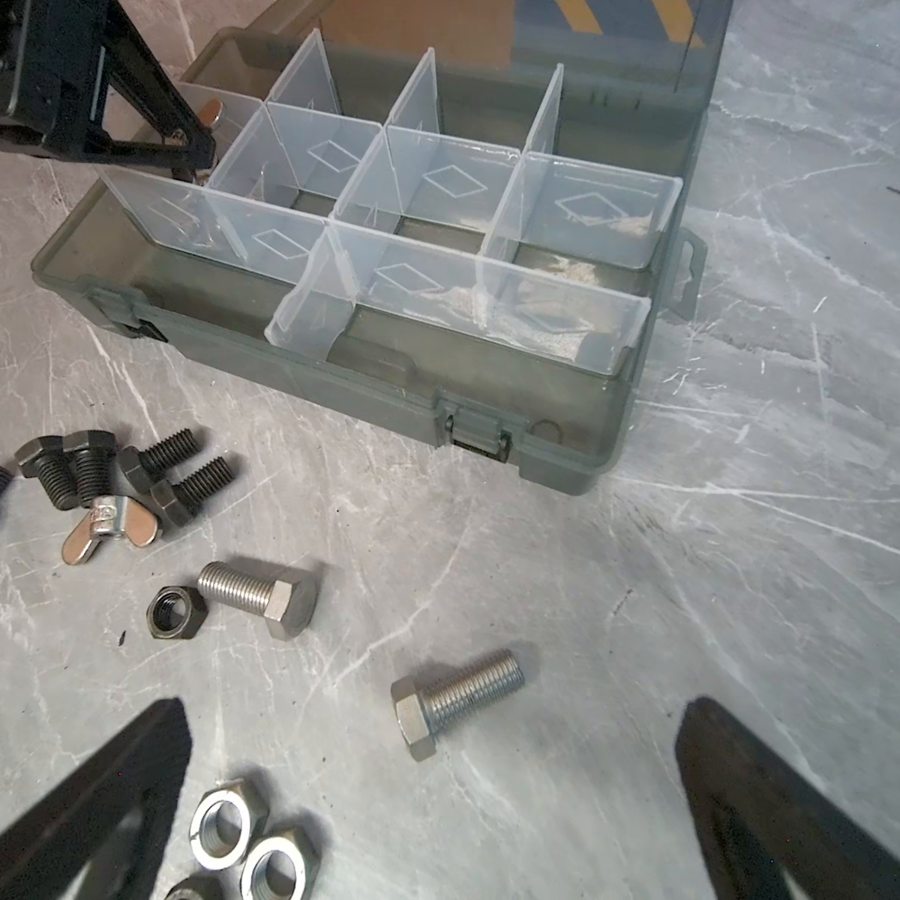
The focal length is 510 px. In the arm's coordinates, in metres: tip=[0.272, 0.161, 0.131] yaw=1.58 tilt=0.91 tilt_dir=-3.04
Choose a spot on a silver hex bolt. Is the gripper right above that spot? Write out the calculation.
Silver hex bolt: pixel (457, 701)
Where the gripper would land: (461, 706)
Gap right in the picture ≈ -0.001 m
Gap up in the picture ≈ 0.002 m
Picture right, in the arm's axes = (cos(yaw), sin(yaw)) = (cos(1.58), sin(1.58)) = (-0.009, 1.000)
Picture up, in the arm's axes = (-sin(yaw), cos(yaw)) = (-1.000, -0.009)
Move = gap right * picture right + gap up * picture up = -0.001 * (-0.009, 1.000) + 0.002 * (-1.000, -0.009) = (-0.002, -0.001) m
New position = tip + move = (0.272, 0.161) + (-0.002, -0.001) = (0.270, 0.160) m
Length of the move = sqrt((-0.002)^2 + (-0.001)^2) = 0.002 m
Lined up (within 0.02 m)? 0.002 < 0.02, so yes
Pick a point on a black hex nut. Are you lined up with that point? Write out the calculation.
Black hex nut: pixel (175, 610)
Where the gripper would land: (461, 706)
Gap right in the picture ≈ -0.129 m
Gap up in the picture ≈ 0.037 m
Picture right, in the arm's axes = (cos(yaw), sin(yaw)) = (cos(1.58), sin(1.58)) = (-0.009, 1.000)
Picture up, in the arm's axes = (-sin(yaw), cos(yaw)) = (-1.000, -0.009)
Move = gap right * picture right + gap up * picture up = -0.129 * (-0.009, 1.000) + 0.037 * (-1.000, -0.009) = (-0.036, -0.129) m
New position = tip + move = (0.272, 0.161) + (-0.036, -0.129) = (0.236, 0.032) m
Length of the move = sqrt((-0.036)^2 + (-0.129)^2) = 0.134 m
Lined up (within 0.02 m)? 0.134 >= 0.02, so no
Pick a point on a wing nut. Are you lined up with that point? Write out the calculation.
Wing nut: pixel (109, 529)
Where the gripper would land: (461, 706)
Gap right in the picture ≈ -0.161 m
Gap up in the picture ≈ 0.070 m
Picture right, in the arm's axes = (cos(yaw), sin(yaw)) = (cos(1.58), sin(1.58)) = (-0.009, 1.000)
Picture up, in the arm's axes = (-sin(yaw), cos(yaw)) = (-1.000, -0.009)
Move = gap right * picture right + gap up * picture up = -0.161 * (-0.009, 1.000) + 0.070 * (-1.000, -0.009) = (-0.069, -0.162) m
New position = tip + move = (0.272, 0.161) + (-0.069, -0.162) = (0.203, -0.001) m
Length of the move = sqrt((-0.069)^2 + (-0.162)^2) = 0.176 m
Lined up (within 0.02 m)? 0.176 >= 0.02, so no
